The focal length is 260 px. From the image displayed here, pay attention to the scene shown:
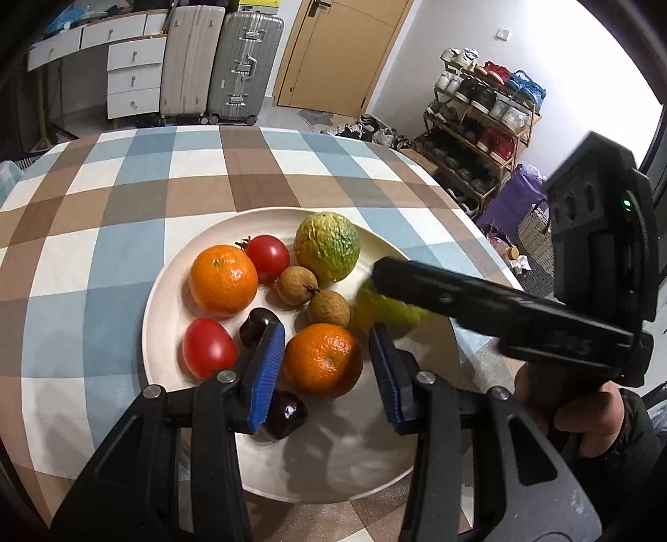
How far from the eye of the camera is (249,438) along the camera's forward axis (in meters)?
0.103

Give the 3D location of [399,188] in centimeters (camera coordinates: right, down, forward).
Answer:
(10.7, -10.7, 35.6)

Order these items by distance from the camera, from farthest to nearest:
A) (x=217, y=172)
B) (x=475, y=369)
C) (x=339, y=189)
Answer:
1. (x=339, y=189)
2. (x=217, y=172)
3. (x=475, y=369)

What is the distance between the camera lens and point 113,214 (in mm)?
166

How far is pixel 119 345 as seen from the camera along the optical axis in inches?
4.35

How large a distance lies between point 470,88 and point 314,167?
4.527 ft

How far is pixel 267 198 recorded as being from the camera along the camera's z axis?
0.243 metres

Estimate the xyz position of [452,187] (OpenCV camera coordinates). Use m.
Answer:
(0.781, -0.459, 1.419)

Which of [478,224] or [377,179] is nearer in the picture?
[377,179]

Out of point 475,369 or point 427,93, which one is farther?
point 427,93

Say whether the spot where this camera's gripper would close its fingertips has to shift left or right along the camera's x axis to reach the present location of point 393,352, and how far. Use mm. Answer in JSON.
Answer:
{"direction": "right", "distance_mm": 26}

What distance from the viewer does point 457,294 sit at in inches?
4.04

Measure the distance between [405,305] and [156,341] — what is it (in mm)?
135

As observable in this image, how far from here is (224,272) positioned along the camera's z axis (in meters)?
0.129

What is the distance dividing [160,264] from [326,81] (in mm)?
2251

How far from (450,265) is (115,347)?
31.5cm

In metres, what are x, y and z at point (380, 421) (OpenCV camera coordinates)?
(0.033, 0.098, 0.132)

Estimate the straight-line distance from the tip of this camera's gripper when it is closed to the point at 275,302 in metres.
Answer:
0.049

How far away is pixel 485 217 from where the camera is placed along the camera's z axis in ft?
4.006

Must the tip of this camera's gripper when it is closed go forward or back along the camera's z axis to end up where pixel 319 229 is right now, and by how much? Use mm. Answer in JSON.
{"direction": "forward", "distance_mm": 35}

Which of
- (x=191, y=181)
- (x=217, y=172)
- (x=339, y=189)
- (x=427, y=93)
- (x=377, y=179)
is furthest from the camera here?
(x=427, y=93)

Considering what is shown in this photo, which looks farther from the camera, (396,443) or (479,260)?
(479,260)

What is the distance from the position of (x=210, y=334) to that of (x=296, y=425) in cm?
6.1

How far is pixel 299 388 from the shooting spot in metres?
0.115

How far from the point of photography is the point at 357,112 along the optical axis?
217.8 centimetres

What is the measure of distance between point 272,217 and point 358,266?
0.261 feet

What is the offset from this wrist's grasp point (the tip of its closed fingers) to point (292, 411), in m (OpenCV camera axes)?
(-0.016, 0.036, -0.026)
